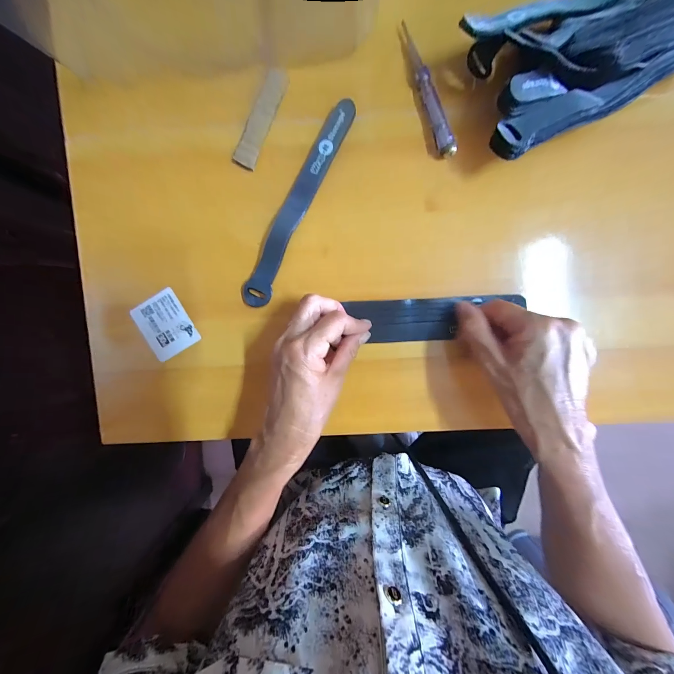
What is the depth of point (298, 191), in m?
0.268
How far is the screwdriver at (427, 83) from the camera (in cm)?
26.2
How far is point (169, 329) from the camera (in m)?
0.292
